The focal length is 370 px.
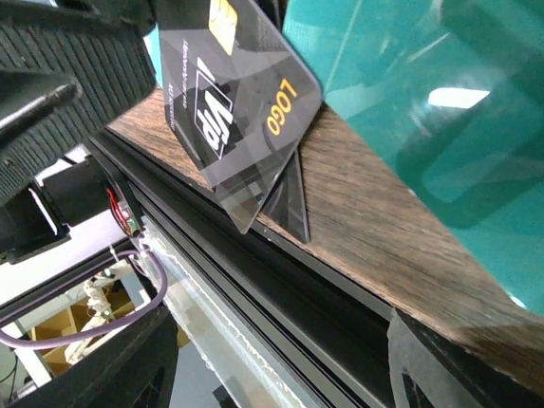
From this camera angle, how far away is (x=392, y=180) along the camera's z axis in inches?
2.34

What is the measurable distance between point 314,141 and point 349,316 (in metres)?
0.083

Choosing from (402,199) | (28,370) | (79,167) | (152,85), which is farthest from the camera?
(28,370)

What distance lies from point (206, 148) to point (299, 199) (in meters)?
0.048

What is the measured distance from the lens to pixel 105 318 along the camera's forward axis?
130.0cm

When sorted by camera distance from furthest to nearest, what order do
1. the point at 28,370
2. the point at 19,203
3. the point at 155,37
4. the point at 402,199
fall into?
the point at 28,370 → the point at 19,203 → the point at 155,37 → the point at 402,199

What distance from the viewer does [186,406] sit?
3.512 metres

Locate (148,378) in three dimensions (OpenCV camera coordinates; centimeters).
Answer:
(-2.7, 3.9, 8.3)

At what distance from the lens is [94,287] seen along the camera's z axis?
126.4 centimetres

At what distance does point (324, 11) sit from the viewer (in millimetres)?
50

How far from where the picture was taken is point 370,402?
0.371 ft

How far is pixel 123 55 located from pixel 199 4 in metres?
0.019

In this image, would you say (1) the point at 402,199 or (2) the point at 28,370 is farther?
(2) the point at 28,370

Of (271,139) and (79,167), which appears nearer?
(271,139)

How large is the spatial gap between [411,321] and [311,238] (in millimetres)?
30

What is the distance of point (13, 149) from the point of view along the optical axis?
7.8cm

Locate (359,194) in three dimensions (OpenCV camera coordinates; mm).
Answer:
(16, -2, 68)

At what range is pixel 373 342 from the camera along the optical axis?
0.123 m

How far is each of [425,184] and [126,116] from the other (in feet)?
0.657

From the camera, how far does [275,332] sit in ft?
0.547

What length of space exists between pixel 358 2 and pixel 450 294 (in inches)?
1.88

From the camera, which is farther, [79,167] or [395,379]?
[79,167]

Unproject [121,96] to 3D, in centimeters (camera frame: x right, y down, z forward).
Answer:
(-3.2, -2.3, 8.0)
